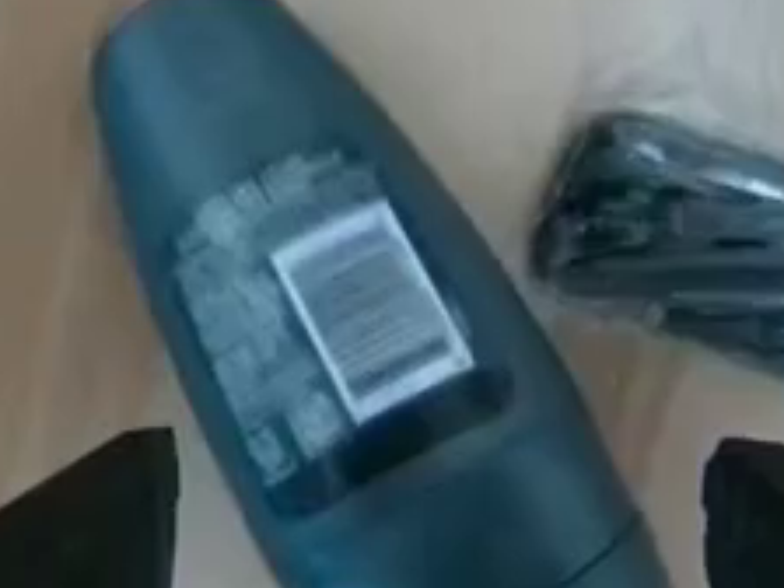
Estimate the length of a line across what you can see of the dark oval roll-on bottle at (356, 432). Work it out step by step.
Physical size ≈ 4.1 cm
Endpoints: (236, 494), (544, 335)
Size in the image = √((544 − 236)² + (494 − 335)²) = 347 px
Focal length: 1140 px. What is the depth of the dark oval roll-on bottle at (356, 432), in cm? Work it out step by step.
Distance = focal length × physical size ÷ size in the image = 1140 × 4.1 ÷ 347 = 13.5 cm
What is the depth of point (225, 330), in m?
0.133
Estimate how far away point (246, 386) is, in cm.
13.3
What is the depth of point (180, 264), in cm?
13.6
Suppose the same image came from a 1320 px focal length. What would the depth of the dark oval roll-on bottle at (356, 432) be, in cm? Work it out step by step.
Distance = focal length × physical size ÷ size in the image = 1320 × 4.1 ÷ 347 = 15.6 cm
